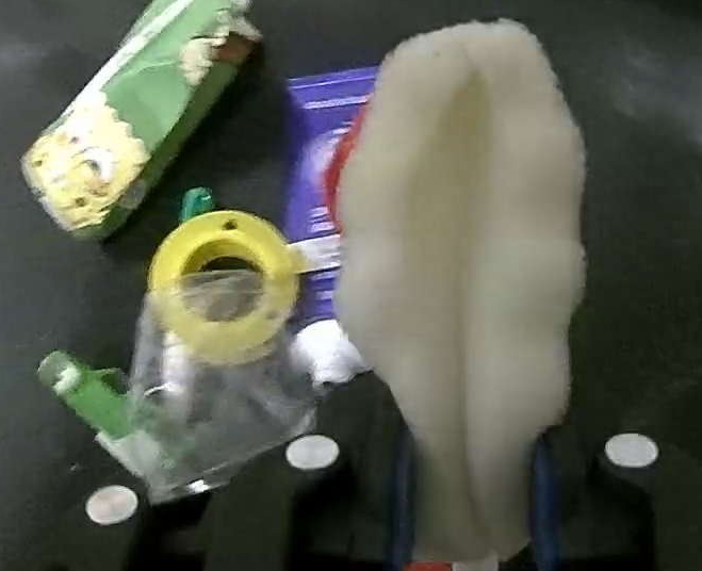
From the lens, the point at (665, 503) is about 68 mm away.
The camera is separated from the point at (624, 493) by 75 mm.
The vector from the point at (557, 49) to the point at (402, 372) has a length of 226 mm.
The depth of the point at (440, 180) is 93 mm.
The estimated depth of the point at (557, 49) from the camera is 270 mm.
